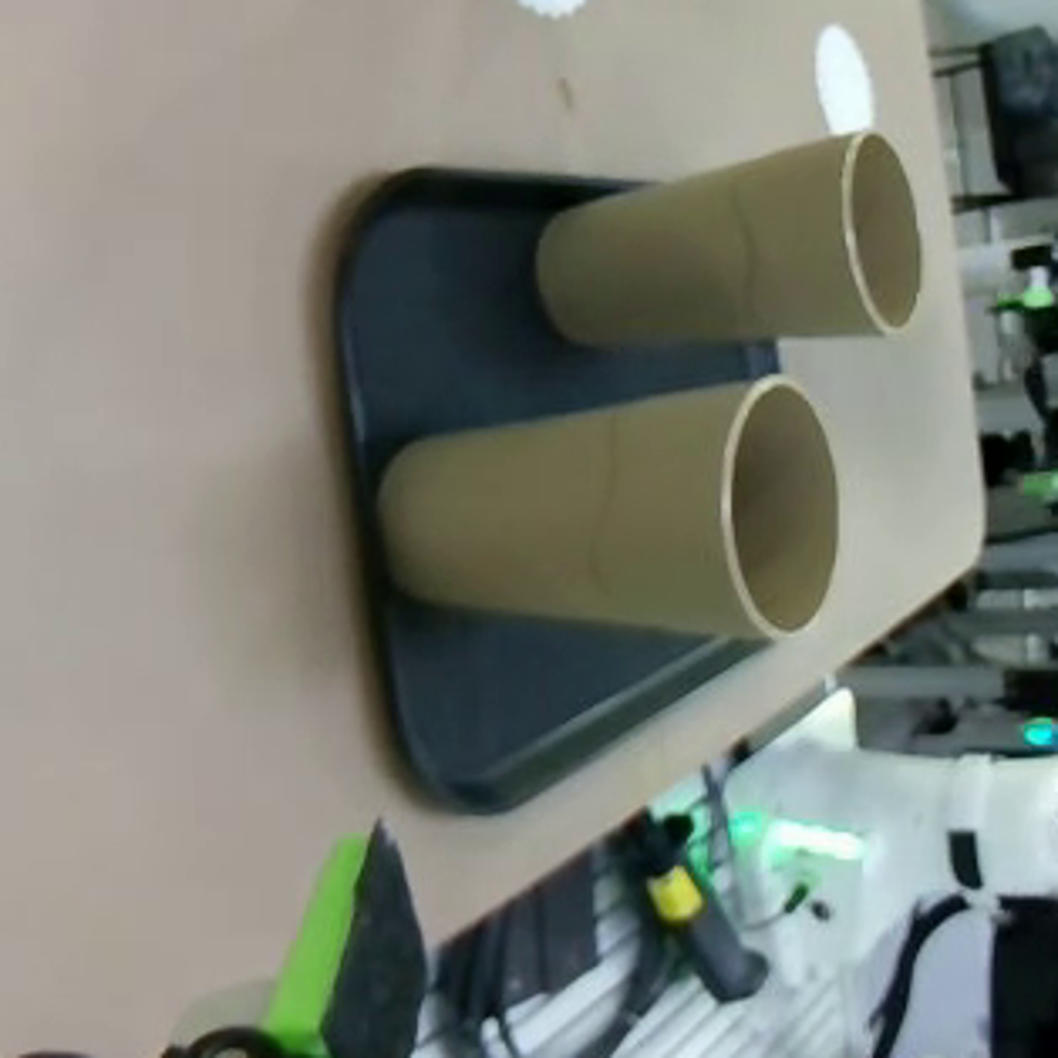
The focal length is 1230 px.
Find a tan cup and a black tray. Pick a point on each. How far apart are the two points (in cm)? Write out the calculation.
Tan cup: at (678, 513), depth ~ 36.5 cm
Black tray: at (507, 702), depth ~ 50.5 cm
Offset in the image plane ~ 12.3 cm
Depth offset = 50.5 - 36.5 = 14.0 cm
Distance = sqrt(offset in the image plane**2 + depth offset**2) = sqrt(12.3**2 + 14.0**2) = 18.6 cm
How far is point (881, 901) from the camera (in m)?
0.919
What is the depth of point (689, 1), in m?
0.701
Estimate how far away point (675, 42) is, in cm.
68.1
